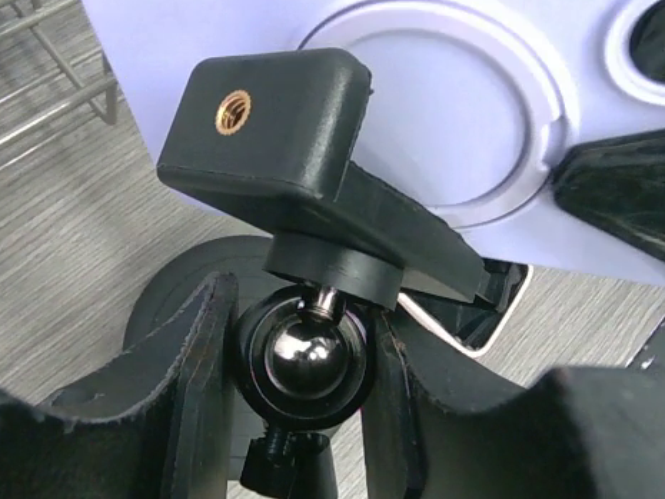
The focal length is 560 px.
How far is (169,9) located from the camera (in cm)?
10.8

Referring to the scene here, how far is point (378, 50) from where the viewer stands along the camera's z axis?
10.2 centimetres

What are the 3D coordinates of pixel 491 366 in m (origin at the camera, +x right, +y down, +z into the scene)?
(0.090, 0.066, 0.327)

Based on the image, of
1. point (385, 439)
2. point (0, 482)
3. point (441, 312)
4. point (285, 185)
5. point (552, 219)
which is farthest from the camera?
point (441, 312)

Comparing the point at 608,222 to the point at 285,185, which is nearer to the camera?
the point at 285,185

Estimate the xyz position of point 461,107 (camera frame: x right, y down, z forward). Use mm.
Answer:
(24, -27, 105)

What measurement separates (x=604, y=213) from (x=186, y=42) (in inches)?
3.51

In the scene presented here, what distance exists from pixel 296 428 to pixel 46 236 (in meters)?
0.201

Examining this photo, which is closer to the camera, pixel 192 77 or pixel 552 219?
pixel 192 77

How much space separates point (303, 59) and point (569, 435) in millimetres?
61

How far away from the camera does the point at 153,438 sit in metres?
0.064

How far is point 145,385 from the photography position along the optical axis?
0.076 meters

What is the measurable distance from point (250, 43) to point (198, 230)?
0.600 ft

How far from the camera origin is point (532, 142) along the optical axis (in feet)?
0.342

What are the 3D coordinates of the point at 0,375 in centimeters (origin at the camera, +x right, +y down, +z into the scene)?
(-14.5, 5.5, 24.1)

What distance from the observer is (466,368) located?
0.086 meters

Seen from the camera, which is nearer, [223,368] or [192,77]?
[192,77]

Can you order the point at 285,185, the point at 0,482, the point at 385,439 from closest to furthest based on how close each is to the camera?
the point at 0,482 < the point at 285,185 < the point at 385,439

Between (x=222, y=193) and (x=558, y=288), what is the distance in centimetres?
31.4

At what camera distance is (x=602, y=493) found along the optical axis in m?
0.035

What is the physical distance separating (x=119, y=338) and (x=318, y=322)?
185mm

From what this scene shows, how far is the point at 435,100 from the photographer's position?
10.6 cm

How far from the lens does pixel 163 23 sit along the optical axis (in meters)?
0.111
